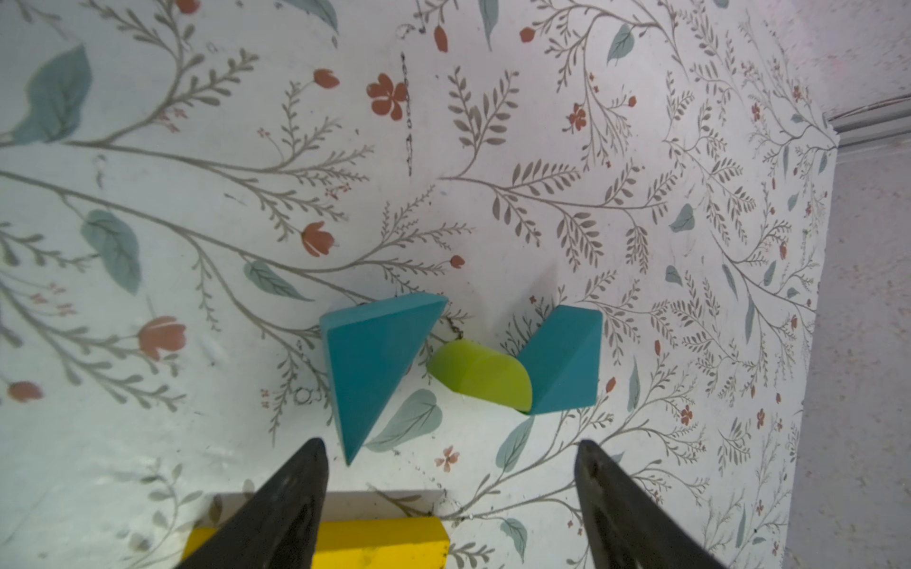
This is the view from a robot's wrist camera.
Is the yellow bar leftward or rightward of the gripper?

It's left for the yellow bar.

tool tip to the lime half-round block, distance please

It's 1.1 inches.

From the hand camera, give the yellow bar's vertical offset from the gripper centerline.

A correction of 1.8 inches down.

